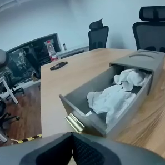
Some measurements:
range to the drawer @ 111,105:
0.15 m
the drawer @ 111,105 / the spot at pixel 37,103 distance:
1.77 m
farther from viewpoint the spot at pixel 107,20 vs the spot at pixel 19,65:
the spot at pixel 19,65
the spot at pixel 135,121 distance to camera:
0.13 m
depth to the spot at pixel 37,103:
1.57 m
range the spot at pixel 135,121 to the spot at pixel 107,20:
2.13 m
